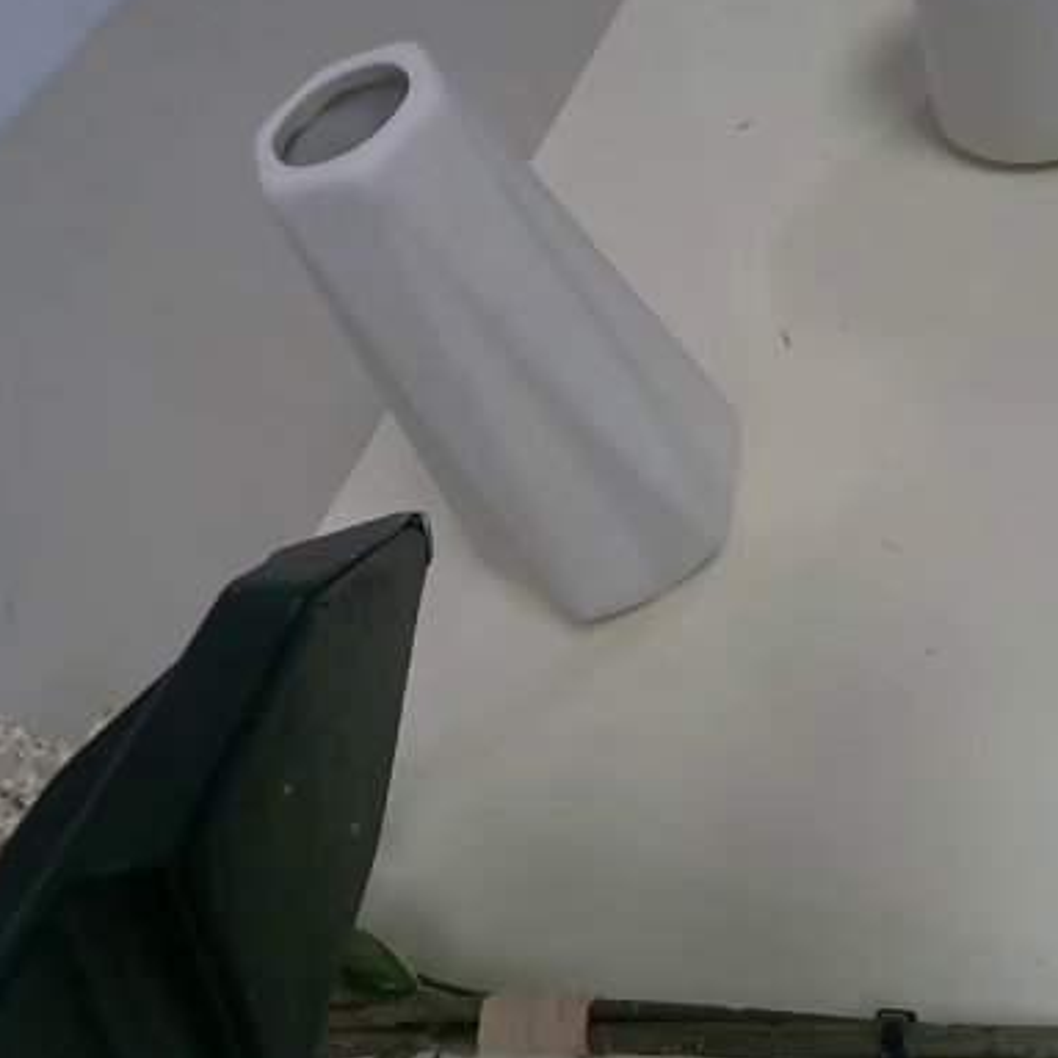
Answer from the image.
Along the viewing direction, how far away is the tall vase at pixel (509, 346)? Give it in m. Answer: 0.235 m
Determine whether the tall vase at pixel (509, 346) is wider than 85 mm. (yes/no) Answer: no
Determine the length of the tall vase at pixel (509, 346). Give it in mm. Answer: 152 mm
